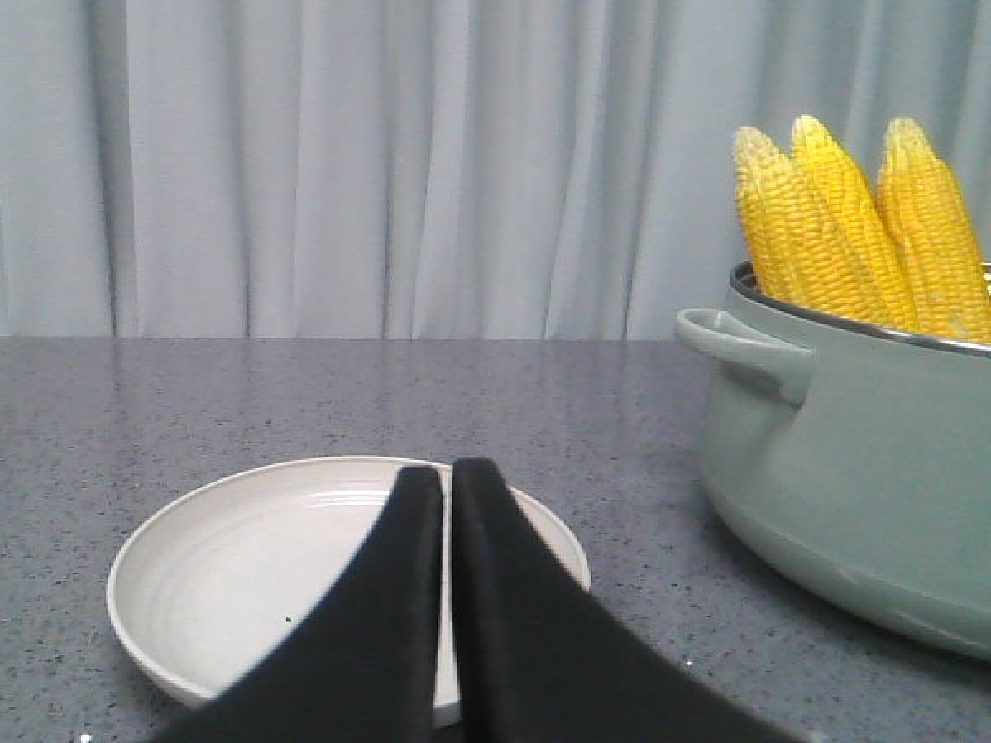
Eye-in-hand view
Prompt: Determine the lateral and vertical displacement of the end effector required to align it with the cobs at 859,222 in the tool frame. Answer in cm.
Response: Right: 23 centimeters / down: 5 centimeters

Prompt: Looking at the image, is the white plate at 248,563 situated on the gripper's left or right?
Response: Left

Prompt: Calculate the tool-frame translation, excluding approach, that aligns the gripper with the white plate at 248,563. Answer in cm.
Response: Left: 9 centimeters / down: 17 centimeters

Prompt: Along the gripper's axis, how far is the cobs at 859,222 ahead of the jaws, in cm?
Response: 33 centimeters

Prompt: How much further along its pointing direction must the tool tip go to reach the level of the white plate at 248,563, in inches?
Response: 8 inches

